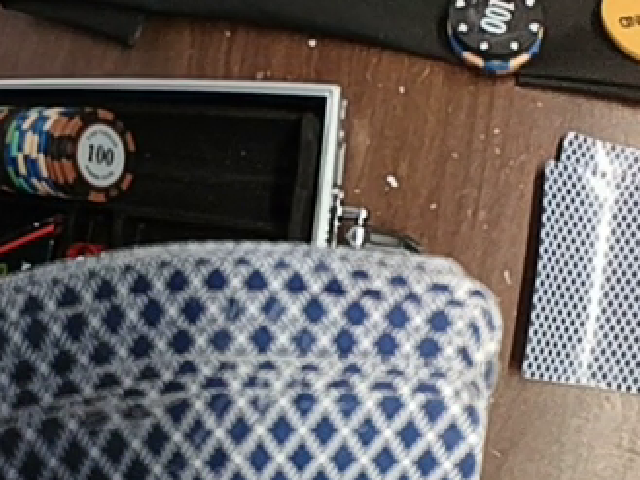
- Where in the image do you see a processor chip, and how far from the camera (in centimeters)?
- There isn't a processor chip in this view.
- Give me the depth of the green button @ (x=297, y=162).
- I don't see any green button in this image.
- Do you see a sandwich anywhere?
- No.
